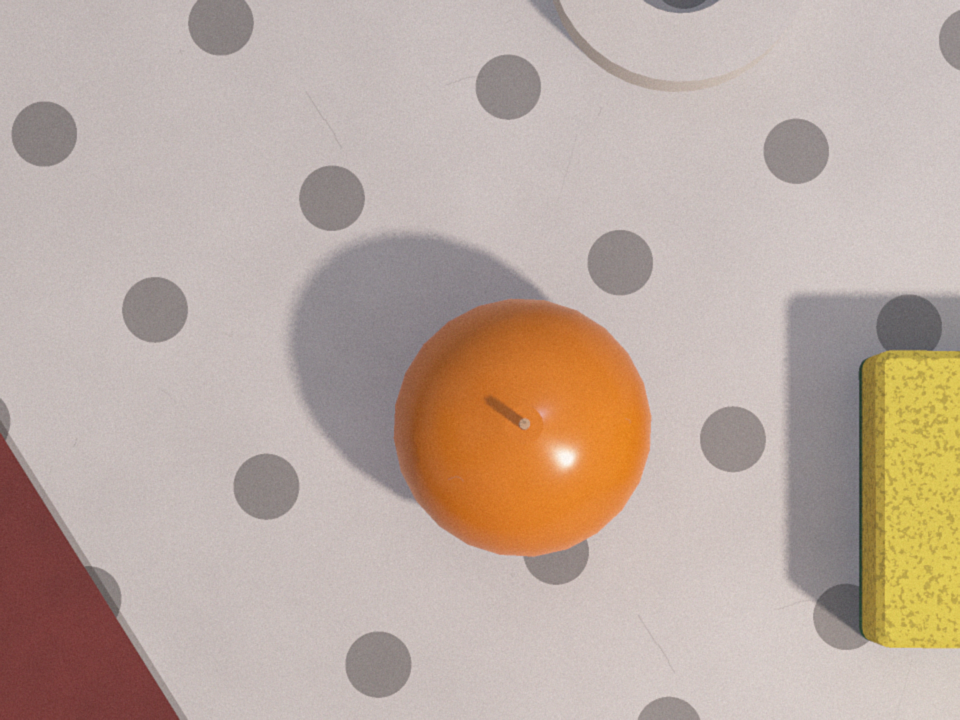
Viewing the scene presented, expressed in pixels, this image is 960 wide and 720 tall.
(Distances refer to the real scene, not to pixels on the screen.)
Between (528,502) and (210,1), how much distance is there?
0.530 ft

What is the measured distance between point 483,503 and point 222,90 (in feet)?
0.446

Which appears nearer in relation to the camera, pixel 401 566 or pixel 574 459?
pixel 574 459

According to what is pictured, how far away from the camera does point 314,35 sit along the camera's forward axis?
73.9 cm

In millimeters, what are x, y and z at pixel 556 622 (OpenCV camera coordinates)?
(20, 67, 732)

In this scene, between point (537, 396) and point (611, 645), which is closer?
point (537, 396)

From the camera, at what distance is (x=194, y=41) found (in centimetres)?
73.9

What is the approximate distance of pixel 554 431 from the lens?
67.6cm

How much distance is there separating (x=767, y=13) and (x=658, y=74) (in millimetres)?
31

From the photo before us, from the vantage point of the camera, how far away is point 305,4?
73.9 cm

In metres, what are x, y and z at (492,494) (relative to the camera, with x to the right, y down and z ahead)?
(0.003, 0.032, 0.679)

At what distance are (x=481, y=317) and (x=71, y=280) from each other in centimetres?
11.5

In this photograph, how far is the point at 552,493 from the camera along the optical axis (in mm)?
679

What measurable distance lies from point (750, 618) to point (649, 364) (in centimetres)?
7.0

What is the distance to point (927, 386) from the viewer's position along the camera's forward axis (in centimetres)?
70.0

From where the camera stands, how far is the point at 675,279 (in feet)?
2.413

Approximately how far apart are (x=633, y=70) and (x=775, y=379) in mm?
87

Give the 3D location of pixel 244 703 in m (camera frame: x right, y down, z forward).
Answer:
(-0.060, 0.088, 0.731)

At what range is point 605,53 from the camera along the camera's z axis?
28.31 inches

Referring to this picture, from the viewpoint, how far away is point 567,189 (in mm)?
737
